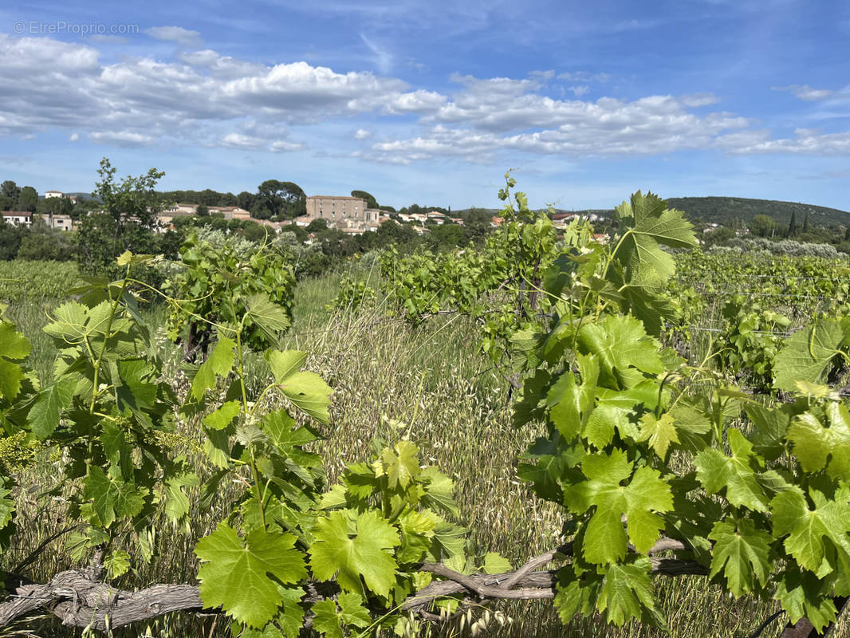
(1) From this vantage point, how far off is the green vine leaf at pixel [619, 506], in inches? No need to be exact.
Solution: 39
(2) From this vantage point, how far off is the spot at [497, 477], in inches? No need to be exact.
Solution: 44
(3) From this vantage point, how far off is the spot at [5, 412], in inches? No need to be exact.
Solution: 40
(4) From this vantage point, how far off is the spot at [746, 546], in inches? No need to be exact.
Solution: 40
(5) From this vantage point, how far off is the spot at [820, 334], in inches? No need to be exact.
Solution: 40
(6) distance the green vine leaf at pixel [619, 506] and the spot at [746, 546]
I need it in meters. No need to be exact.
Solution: 0.17
